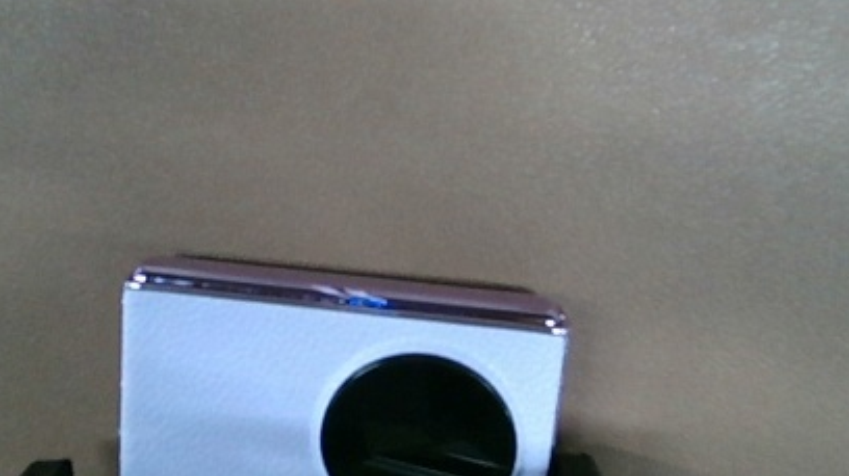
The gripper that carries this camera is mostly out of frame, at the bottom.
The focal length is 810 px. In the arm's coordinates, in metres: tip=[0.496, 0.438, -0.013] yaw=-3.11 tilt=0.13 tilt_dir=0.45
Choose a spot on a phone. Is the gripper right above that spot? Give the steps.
Phone: at (336, 431)
Where the gripper would land: (313, 472)
Gap right in the picture ≈ 0.010 m
Gap up in the picture ≈ 0.025 m
Picture right, in the arm's axes = (cos(yaw), sin(yaw)) = (cos(-3.11), sin(-3.11)) = (-1.000, -0.032)
Picture up, in the arm's axes = (-sin(yaw), cos(yaw)) = (0.032, -1.000)
Move = gap right × picture right + gap up × picture up = 0.010 × (-1.000, -0.032) + 0.025 × (0.032, -1.000) = (-0.009, -0.025) m
Target = tip + move = (0.496, 0.438) + (-0.009, -0.025) = (0.487, 0.413) m
Distance to move = √((-0.009)² + (-0.025)²) = 0.027 m
Lined up (within 0.02 m)? 0.027 ≥ 0.02, so no
